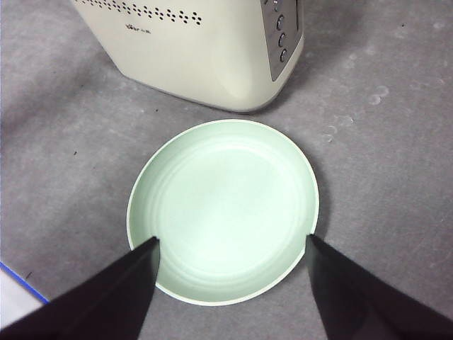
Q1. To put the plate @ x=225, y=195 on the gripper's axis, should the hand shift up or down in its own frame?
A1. Down.

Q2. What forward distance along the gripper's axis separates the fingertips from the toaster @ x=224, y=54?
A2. About 222 mm.

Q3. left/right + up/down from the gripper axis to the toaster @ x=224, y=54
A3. Left: 8 mm, then up: 63 mm.

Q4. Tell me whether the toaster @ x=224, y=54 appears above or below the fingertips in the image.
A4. Above.

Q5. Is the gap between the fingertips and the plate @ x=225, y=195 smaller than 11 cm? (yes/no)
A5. no

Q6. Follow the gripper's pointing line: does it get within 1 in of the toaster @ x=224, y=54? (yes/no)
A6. no

